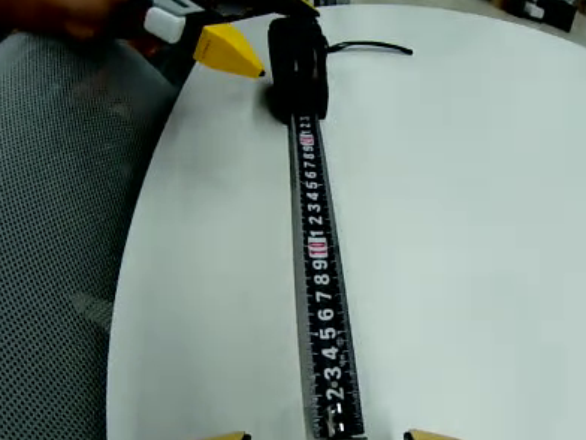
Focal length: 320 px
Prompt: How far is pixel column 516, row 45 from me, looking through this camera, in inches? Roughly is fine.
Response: I'd estimate 15 in.

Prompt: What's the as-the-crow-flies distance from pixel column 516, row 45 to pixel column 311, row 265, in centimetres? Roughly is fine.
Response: Somewhere around 54 cm.

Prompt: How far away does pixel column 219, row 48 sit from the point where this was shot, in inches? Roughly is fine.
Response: Estimated at 7 in.

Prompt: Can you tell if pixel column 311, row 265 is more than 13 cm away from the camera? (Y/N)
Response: Y

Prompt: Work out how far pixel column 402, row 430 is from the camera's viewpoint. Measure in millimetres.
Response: Around 121 mm.

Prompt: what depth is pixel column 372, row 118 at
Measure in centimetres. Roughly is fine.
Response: Depth: 26 cm.

